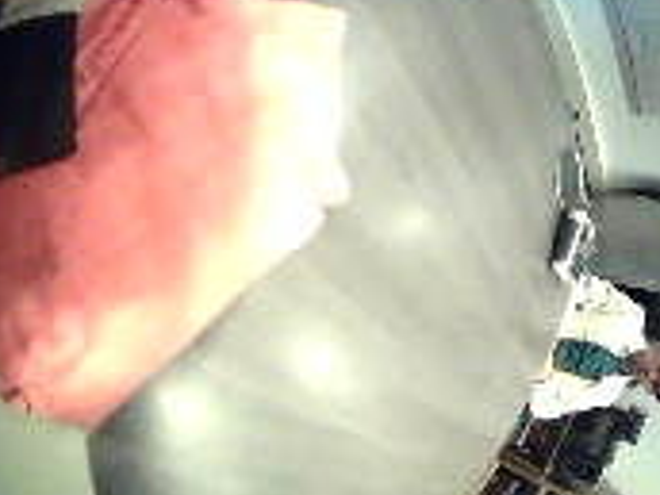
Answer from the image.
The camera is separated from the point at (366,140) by 0.251 m.
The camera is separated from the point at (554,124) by 0.457 m.
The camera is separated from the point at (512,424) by 0.542 m.
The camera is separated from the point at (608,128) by 1.159 m.
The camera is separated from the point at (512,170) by 0.380 m.
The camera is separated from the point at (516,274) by 0.425 m.
